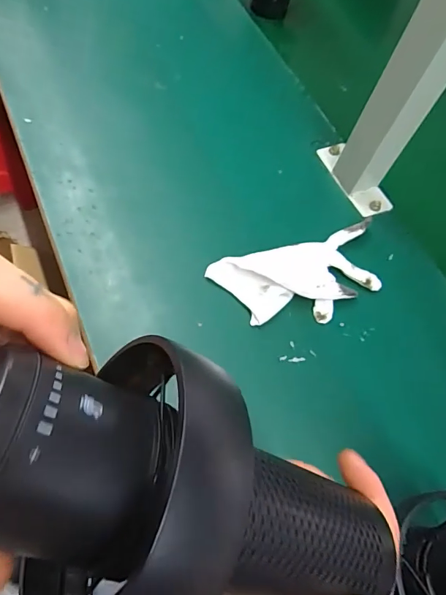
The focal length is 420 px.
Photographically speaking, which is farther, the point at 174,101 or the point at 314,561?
the point at 174,101

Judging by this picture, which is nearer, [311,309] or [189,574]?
[189,574]

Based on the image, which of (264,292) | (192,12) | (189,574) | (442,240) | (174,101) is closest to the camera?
(189,574)

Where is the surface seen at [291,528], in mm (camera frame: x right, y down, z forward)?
(23, 80, 145)

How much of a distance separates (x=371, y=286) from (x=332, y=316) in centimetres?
5.1

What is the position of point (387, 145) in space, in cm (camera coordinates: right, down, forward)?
(15.4, -14.3, 41.8)

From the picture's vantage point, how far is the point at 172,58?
1.773ft

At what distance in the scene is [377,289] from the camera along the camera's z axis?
41.6cm

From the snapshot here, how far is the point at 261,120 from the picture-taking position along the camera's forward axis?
531 mm

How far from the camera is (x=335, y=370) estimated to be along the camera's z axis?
0.383m

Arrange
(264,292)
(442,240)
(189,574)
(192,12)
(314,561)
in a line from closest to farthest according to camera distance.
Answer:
(189,574), (314,561), (264,292), (192,12), (442,240)

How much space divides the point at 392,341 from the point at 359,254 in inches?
3.52

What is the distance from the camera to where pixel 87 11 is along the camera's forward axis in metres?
0.567

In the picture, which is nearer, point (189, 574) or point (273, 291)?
point (189, 574)

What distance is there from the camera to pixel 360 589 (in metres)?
0.159

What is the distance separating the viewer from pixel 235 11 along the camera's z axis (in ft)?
1.960

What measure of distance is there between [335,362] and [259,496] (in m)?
0.260

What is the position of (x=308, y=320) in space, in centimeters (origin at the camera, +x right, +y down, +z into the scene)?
(7.7, 2.2, 39.7)

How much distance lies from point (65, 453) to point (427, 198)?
34.75 inches

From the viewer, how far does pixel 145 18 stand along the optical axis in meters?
0.571

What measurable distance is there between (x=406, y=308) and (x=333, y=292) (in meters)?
0.078

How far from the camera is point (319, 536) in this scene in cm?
15.2

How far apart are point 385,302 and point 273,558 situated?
1.054 feet
